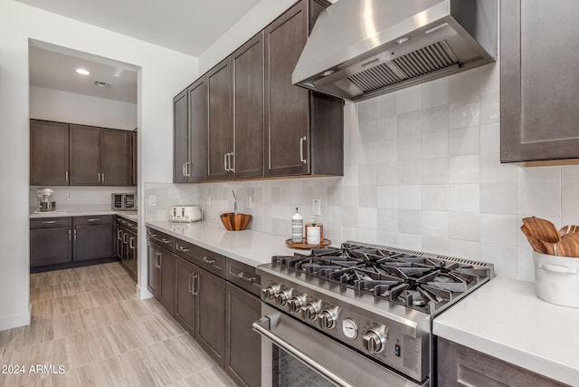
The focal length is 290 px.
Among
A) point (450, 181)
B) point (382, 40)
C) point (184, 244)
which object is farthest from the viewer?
point (184, 244)

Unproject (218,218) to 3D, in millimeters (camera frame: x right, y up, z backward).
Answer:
(-787, -281, -3215)

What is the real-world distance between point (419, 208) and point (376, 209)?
247mm

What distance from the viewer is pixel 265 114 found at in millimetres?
1988

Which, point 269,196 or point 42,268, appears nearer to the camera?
point 269,196

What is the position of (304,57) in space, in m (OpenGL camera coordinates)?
(0.07, 0.68, -1.45)

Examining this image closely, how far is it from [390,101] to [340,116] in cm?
33

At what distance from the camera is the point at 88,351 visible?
2.25 m

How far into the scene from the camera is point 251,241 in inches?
81.6

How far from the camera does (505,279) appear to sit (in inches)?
46.8

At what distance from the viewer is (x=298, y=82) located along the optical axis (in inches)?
57.2

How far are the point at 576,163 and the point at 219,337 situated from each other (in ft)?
6.51

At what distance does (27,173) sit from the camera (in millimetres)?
2674

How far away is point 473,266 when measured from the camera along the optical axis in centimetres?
122

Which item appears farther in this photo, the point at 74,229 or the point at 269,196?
the point at 74,229

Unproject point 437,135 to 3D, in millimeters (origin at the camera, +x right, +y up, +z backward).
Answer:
(723, 283, -1419)

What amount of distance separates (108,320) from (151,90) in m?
2.47

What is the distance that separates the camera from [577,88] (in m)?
0.81

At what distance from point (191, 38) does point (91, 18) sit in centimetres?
93

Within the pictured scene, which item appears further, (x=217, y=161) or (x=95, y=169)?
(x=95, y=169)

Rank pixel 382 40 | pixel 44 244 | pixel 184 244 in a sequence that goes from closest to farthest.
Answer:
pixel 382 40, pixel 184 244, pixel 44 244

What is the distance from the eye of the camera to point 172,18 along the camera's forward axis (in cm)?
285

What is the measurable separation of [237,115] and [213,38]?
5.01 ft
